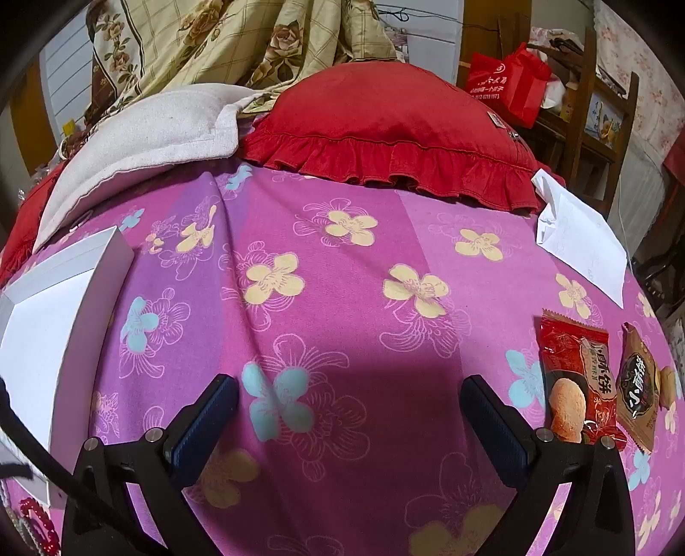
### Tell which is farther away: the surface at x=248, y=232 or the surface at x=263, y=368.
The surface at x=248, y=232.

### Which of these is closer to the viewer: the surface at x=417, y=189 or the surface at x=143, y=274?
The surface at x=143, y=274.

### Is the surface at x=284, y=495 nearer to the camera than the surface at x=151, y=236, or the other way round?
The surface at x=284, y=495.

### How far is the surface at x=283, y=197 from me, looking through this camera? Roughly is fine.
199 mm.

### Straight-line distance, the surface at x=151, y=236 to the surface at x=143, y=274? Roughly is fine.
50 mm.

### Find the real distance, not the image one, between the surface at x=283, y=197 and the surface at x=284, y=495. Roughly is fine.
202 mm.

